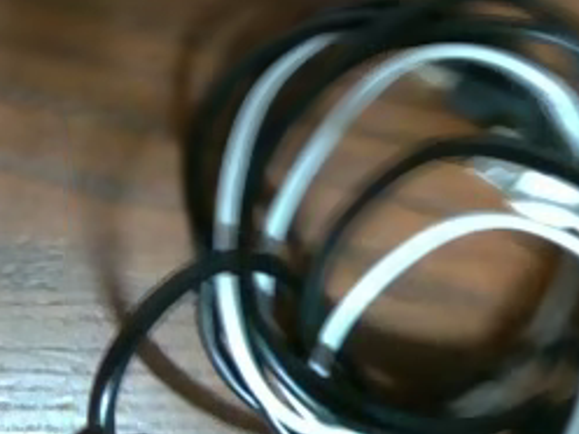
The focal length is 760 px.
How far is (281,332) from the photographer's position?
6.72 inches

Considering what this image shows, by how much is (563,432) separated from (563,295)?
3.7cm

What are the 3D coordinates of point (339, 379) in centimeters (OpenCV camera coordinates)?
(1.2, 3.7, 17.5)

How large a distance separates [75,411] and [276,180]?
0.066m

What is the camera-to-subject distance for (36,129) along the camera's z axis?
156 millimetres

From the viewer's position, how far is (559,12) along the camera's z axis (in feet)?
0.605

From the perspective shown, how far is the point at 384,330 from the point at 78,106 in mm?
87

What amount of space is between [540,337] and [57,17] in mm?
138

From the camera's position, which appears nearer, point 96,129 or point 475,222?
point 96,129

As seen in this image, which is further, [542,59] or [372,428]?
[542,59]

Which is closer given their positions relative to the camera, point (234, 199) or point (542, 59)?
point (234, 199)

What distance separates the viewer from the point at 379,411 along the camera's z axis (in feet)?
0.550

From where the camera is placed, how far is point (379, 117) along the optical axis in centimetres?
17.6

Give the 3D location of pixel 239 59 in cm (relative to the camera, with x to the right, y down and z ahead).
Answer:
(-1.0, -3.4, 16.5)

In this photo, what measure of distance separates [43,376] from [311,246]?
6.4cm

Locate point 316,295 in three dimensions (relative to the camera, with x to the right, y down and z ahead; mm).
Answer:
(6, 18, 174)

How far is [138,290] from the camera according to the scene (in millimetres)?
167

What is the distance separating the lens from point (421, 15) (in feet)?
0.550

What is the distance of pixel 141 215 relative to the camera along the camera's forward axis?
0.165 metres

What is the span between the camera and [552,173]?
0.160 m
